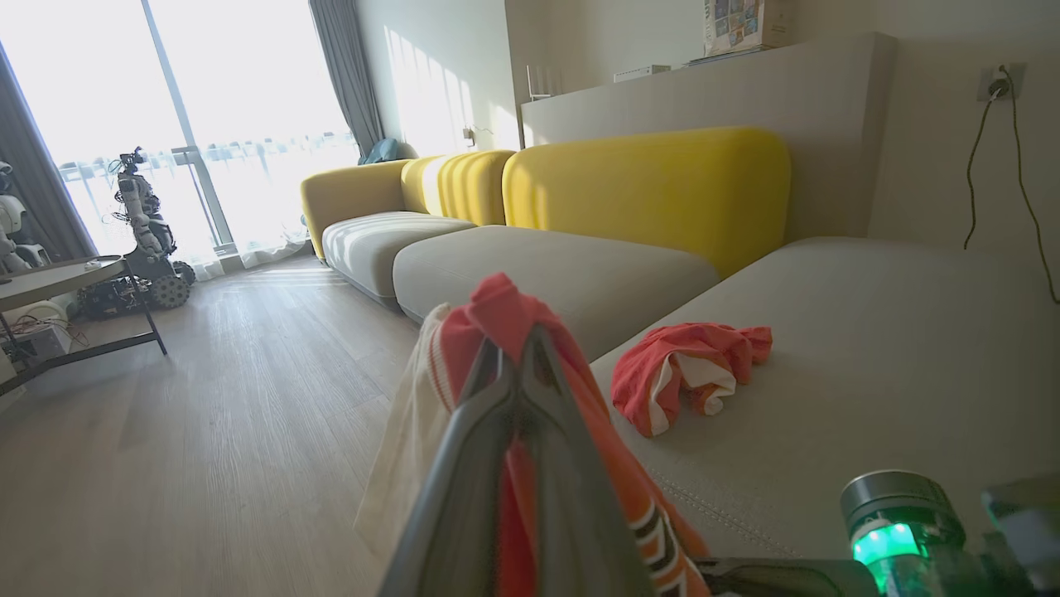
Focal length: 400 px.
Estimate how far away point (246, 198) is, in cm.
331.5
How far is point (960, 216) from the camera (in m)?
1.06
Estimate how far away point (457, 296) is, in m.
1.29
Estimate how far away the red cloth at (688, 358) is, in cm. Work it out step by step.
Real span ≈ 12.1 cm
Endpoints: (676, 325), (709, 414)
Apparent span = sqrt((709 - 676)^2 + (414 - 325)^2) = 95 px
Distance from the camera = focal length * real span / apparent span = 400 * 12.1 / 95 = 50.9 cm
